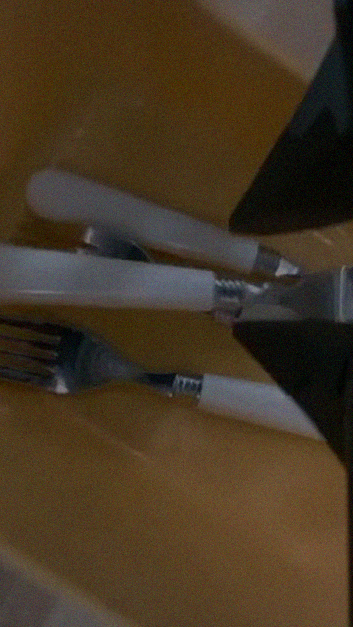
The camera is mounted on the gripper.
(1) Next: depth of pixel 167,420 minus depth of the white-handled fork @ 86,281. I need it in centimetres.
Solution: 3.6 centimetres.
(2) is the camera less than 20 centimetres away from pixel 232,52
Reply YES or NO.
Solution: YES.
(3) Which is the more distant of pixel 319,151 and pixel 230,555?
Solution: Pixel 230,555.
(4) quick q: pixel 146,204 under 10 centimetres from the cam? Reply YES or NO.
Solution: NO.
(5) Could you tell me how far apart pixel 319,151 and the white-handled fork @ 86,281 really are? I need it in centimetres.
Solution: 8.3 centimetres.
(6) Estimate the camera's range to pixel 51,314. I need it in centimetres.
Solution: 16.9 centimetres.
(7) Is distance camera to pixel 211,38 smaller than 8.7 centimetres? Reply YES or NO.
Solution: NO.
